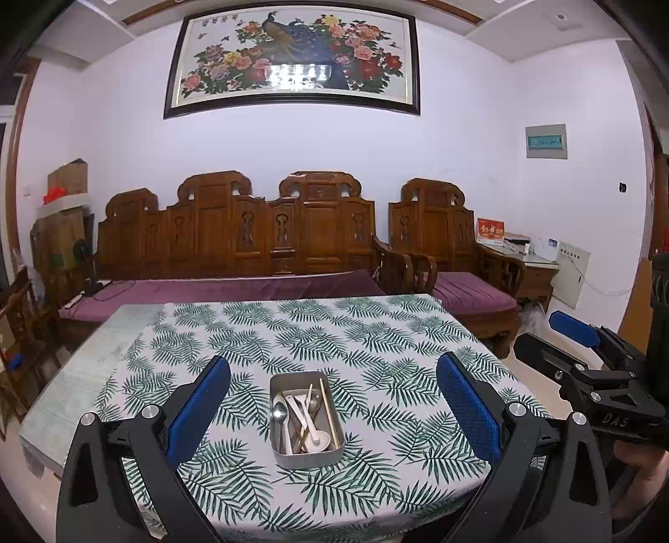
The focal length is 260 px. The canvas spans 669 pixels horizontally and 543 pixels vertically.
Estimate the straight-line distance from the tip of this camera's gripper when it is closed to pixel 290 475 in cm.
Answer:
36.6

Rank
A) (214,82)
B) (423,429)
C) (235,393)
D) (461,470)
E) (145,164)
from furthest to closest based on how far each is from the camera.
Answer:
(145,164)
(214,82)
(235,393)
(423,429)
(461,470)

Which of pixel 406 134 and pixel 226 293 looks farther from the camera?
pixel 406 134

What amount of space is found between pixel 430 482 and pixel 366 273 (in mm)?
1368

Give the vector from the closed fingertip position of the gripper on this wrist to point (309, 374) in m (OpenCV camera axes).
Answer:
(-0.053, 0.160, 0.404)

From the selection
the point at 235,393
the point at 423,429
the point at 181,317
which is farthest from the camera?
the point at 181,317

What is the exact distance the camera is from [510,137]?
1582 mm

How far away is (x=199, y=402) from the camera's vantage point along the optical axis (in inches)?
3.23

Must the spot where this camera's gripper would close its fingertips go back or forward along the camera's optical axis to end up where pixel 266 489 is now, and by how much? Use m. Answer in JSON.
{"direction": "forward", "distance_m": 0.180}

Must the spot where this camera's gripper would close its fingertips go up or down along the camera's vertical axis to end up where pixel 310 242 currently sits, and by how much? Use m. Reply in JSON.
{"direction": "up", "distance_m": 0.302}

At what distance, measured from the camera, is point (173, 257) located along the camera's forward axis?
1483mm

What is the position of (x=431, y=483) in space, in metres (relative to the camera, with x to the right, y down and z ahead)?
(0.166, 0.340, 0.318)

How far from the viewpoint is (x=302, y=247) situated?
1.605 metres

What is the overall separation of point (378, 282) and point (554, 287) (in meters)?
1.452

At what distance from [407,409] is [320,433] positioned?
0.656 ft

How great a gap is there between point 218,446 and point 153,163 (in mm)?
1852

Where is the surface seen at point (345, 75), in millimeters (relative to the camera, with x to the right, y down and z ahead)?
(75, -1424, 1324)

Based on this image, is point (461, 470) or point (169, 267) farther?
point (169, 267)

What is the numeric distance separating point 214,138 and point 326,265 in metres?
1.159

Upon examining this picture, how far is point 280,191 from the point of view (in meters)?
1.539

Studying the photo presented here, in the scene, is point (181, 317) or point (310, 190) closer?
point (181, 317)

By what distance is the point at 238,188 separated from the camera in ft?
4.926

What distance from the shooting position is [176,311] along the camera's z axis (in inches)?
33.80

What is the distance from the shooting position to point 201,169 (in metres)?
1.431

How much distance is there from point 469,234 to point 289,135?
57.62 inches

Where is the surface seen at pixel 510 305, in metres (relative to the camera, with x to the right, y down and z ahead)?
(1.015, 0.122, 1.226)

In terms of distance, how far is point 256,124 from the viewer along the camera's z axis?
1389mm
